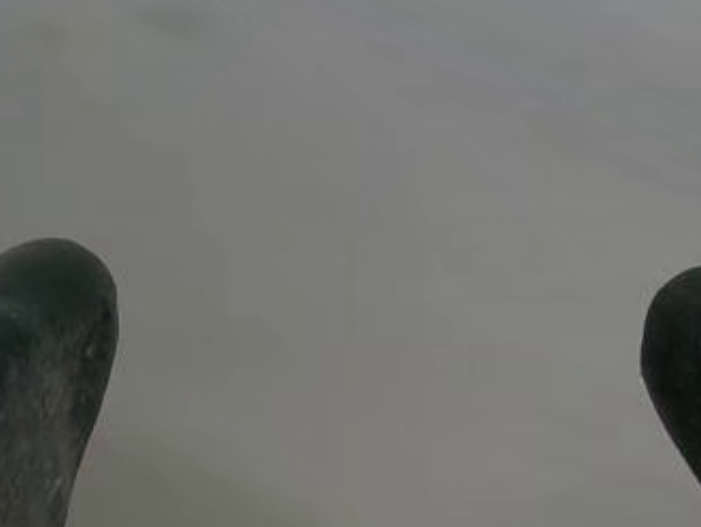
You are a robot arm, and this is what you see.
- Tell me the distance from the viewpoint to the point at (372, 86). Answer in inches.
- roughly 15.0 in
- How far away from the viewer does the point at (160, 86) sit? Answer in inches.
- roughly 16.4 in
- Which is at a greater distance from the camera, the point at (64, 353) or the point at (532, 71)?
- the point at (532, 71)
- What is the direct line distance between the point at (3, 426) and the point at (160, 86)? Answer in inches.
- roughly 14.6 in
- What's the distance between the point at (532, 71) and the point at (64, 353)? Answer in inches.
- roughly 11.9 in
- The point at (349, 96) closer than the point at (3, 426)? Answer yes or no.
- no
